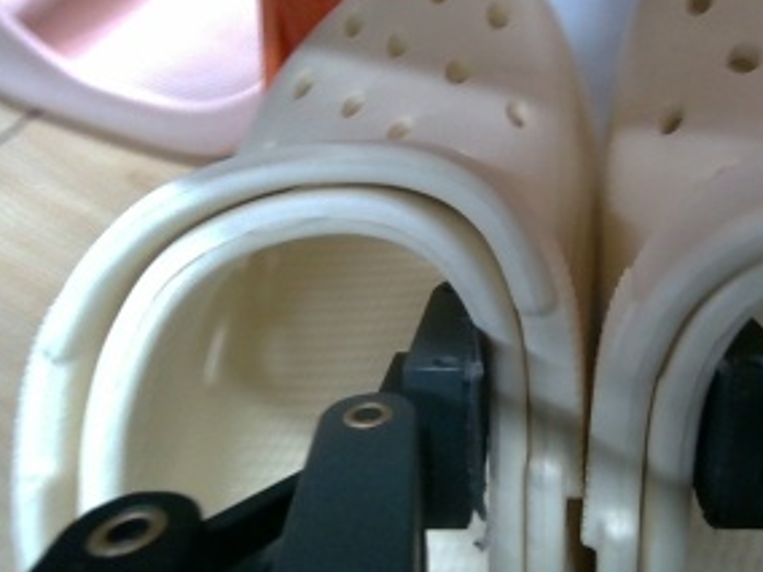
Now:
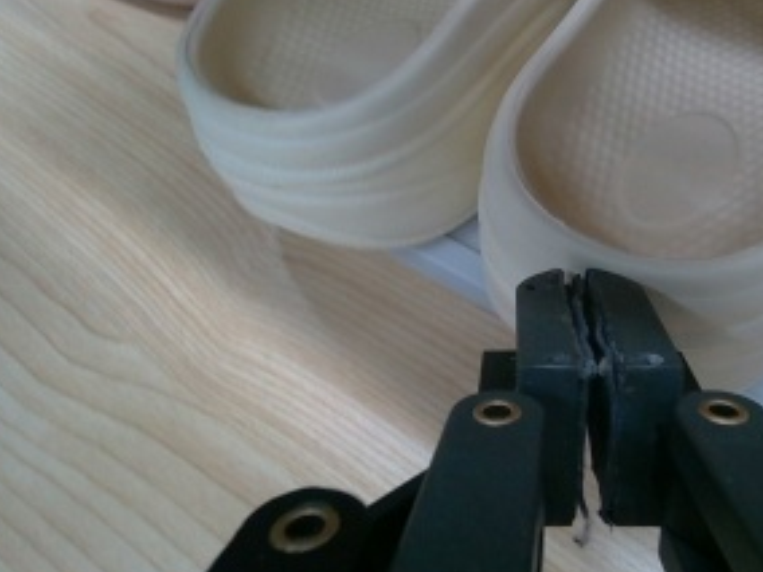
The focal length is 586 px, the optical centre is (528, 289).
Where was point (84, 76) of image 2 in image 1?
hidden
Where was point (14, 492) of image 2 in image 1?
out of view
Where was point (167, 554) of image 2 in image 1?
out of view
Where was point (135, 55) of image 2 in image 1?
hidden
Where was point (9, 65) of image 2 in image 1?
[61, 241]
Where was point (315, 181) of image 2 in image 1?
hidden
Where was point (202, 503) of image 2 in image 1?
out of view
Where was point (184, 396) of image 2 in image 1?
out of view
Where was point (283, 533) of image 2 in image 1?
on the gripper
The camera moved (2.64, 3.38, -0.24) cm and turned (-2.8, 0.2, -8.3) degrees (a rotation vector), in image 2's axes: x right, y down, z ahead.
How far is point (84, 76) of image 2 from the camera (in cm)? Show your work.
Same point in image 1: hidden, so can't triangulate
Estimated depth ≈ 23.8 cm
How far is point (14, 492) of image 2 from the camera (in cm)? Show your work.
Same point in image 1: out of view, so can't triangulate
Estimated depth ≈ 15.6 cm
